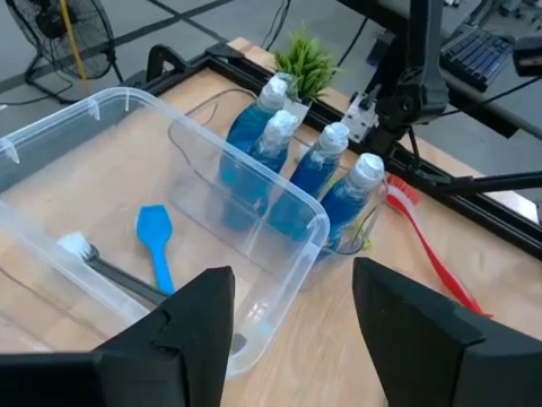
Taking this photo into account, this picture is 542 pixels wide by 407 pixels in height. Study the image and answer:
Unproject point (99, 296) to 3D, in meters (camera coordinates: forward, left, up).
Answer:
(0.230, 0.111, -0.060)

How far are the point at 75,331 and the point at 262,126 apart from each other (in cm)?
29.9

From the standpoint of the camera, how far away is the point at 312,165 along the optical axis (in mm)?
428

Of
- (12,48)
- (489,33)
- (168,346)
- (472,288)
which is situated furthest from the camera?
(12,48)

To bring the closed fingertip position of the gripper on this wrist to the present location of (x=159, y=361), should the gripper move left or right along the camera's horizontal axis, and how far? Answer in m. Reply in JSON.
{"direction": "left", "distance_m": 0.021}

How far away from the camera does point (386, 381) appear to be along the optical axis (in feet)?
0.280

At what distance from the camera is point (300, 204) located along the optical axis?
0.354 metres

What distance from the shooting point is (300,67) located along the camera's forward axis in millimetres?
574

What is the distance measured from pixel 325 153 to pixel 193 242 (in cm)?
19.2

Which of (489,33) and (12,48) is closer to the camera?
(489,33)

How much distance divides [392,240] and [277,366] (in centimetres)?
28.6

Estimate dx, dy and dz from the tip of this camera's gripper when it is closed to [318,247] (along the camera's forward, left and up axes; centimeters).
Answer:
(20.7, -3.5, -1.7)

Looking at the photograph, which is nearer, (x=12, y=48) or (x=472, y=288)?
(x=472, y=288)

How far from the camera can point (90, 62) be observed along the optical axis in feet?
5.433

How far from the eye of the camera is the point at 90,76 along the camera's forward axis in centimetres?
171.1

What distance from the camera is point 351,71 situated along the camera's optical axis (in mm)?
2733

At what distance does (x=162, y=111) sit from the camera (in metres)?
0.369

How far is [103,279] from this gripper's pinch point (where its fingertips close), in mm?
175

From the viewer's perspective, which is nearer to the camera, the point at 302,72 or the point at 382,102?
the point at 302,72

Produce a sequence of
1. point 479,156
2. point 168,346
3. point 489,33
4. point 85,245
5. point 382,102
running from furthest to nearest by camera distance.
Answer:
point 479,156 → point 489,33 → point 382,102 → point 85,245 → point 168,346

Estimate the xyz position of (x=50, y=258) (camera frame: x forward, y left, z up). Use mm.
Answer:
(235, 147, -36)

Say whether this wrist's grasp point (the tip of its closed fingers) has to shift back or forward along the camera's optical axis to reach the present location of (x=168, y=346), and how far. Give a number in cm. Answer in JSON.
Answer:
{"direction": "back", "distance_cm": 5.1}

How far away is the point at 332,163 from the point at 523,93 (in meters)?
0.896

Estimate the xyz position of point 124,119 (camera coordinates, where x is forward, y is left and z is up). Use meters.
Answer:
(0.385, 0.157, 0.090)

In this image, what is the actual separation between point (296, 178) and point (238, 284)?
0.146 metres

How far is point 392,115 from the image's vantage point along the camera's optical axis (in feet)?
2.110
